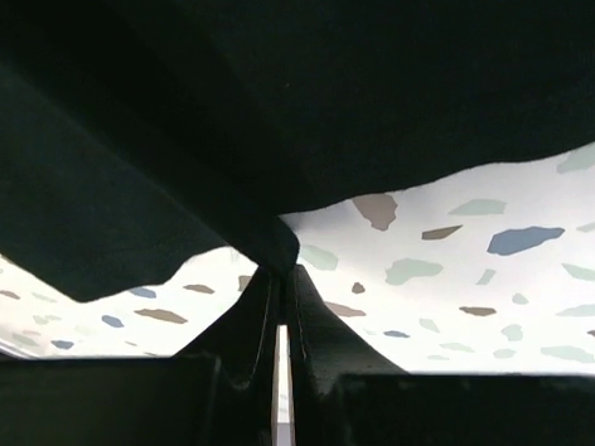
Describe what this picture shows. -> A dark gripper pinches a fold of black cloth above a white surface patterned with grey-green, brown and blue patches.
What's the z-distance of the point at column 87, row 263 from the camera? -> 18.1 centimetres
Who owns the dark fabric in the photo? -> Can't tell from the photo.
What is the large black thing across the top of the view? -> A piece of black cloth.
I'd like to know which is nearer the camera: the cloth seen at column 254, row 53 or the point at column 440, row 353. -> the cloth seen at column 254, row 53
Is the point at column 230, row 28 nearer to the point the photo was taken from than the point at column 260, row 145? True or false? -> true
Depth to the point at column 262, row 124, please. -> 12.0 centimetres
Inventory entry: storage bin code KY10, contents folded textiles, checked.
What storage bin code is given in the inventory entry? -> The storage bin code is KY10.
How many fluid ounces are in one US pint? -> There are 16 US fluid ounces in one US pint.
